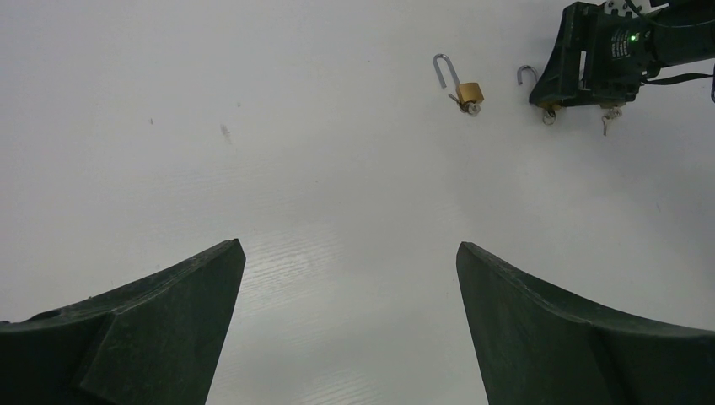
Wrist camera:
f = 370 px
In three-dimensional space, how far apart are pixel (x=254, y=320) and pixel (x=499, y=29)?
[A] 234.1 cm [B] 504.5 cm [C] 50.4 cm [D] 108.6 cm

C

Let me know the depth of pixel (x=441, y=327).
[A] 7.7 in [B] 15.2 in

B

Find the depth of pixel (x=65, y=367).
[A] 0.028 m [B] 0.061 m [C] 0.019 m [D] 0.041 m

B

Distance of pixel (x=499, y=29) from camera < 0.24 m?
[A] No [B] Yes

A

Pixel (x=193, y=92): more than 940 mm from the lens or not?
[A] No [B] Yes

A

